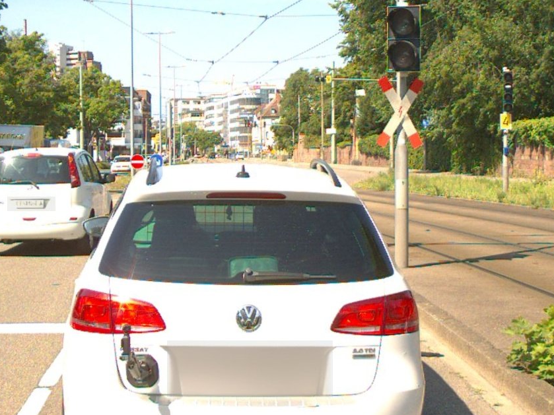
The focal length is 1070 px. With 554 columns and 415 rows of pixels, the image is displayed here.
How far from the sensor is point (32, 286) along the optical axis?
39.4ft

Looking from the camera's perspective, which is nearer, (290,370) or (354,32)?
(290,370)

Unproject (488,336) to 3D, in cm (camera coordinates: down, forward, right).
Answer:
(92, 821, 159)

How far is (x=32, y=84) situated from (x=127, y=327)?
195 ft

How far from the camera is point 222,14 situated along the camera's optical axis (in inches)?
1329

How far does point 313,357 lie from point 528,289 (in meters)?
6.59

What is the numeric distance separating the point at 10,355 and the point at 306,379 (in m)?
4.03

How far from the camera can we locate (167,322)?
462 centimetres

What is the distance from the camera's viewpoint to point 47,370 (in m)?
7.42

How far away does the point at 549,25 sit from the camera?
50.4 meters

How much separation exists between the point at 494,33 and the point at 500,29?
1688mm

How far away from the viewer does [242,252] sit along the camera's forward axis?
4479 millimetres

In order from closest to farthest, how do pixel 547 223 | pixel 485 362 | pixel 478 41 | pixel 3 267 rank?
pixel 485 362 < pixel 3 267 < pixel 547 223 < pixel 478 41

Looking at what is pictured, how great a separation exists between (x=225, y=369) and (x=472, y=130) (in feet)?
167

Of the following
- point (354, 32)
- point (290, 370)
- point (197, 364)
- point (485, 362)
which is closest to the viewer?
point (197, 364)

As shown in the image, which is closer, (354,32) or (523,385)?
(523,385)

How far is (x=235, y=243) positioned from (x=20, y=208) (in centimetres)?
1106

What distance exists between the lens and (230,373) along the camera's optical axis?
436 centimetres

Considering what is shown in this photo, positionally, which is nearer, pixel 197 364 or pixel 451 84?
pixel 197 364

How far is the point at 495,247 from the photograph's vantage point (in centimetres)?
1525

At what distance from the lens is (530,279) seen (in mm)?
11475

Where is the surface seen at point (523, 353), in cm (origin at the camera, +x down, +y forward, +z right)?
(90, 708, 160)

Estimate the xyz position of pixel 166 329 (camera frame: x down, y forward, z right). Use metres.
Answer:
(0.47, 4.36, -0.45)
